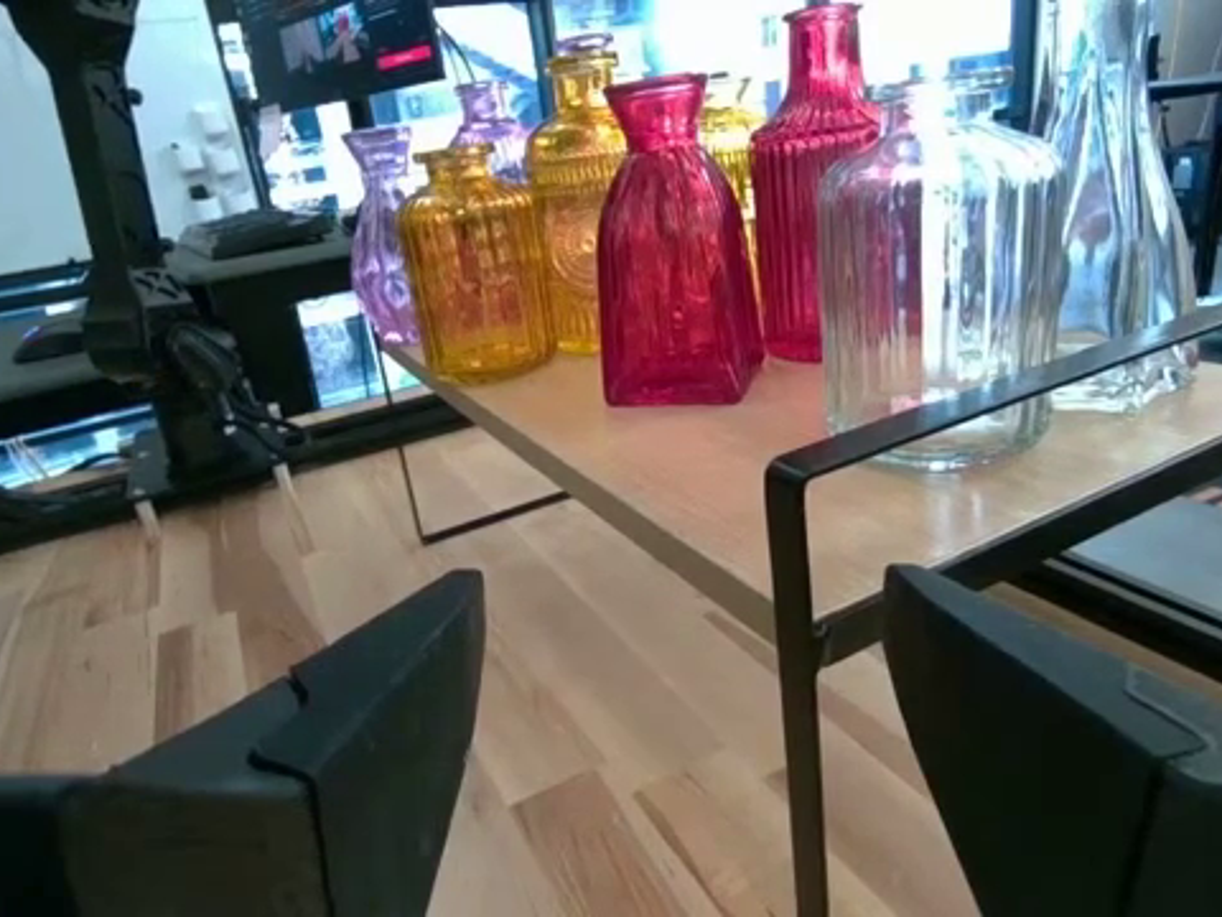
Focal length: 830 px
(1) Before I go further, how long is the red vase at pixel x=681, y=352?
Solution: 111 mm
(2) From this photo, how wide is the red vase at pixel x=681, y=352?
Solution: 50 mm
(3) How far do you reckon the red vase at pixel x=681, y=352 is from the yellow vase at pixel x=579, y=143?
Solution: 121 mm
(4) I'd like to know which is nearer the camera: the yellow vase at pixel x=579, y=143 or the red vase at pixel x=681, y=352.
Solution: the red vase
